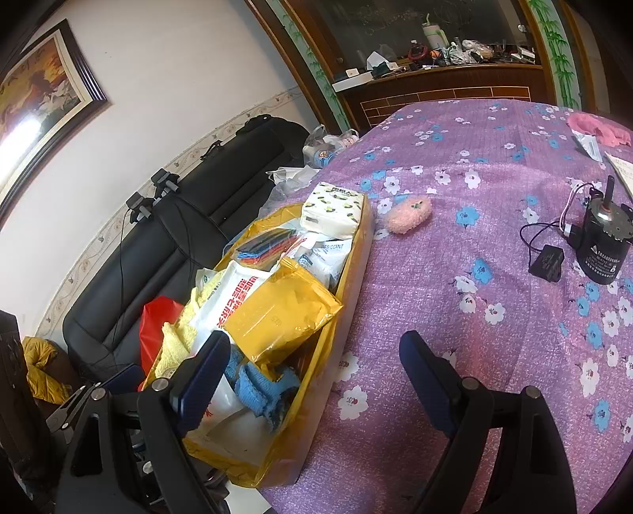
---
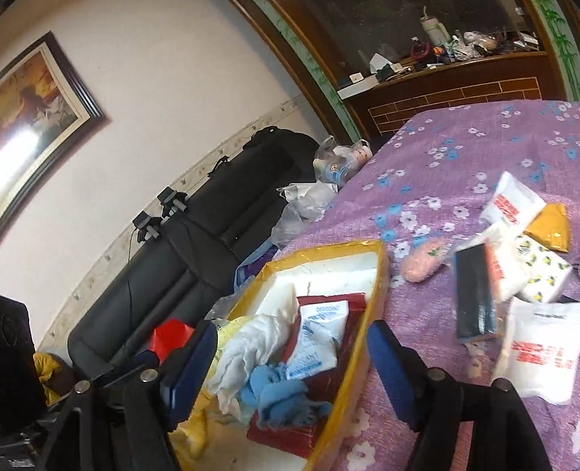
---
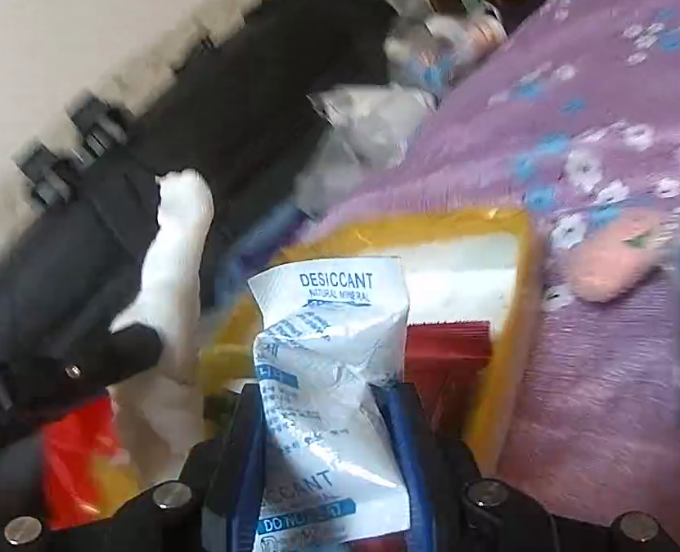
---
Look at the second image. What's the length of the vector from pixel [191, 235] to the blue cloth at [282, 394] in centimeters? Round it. approximately 108 cm
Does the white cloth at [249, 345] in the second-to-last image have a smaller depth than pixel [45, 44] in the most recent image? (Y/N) Y
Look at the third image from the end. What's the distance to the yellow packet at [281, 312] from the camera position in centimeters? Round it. approximately 16 cm
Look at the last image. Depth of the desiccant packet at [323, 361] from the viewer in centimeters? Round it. approximately 13 cm
